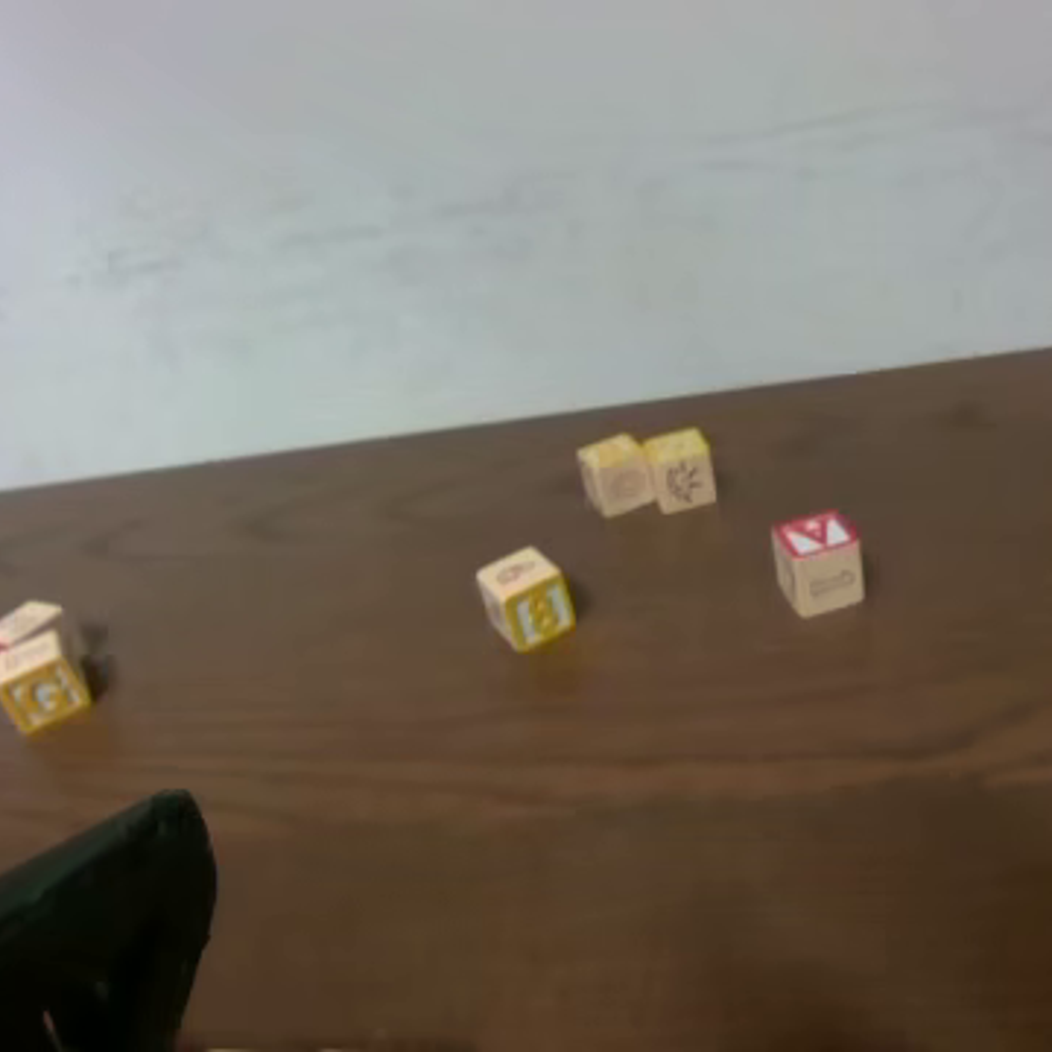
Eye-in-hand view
if the fingers only open to 6 cm, is the block at (524,582) narrow enough for them? Return JSON. Answer: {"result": true}
What camera-frame translation would place the cube at (679,451) exactly where the block at (524,582) is (left/right, up/down, forward/back)? [cm] Use signs: + is left and down and forward. Return JSON. Answer: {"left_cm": 7, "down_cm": 6, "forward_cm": -7}
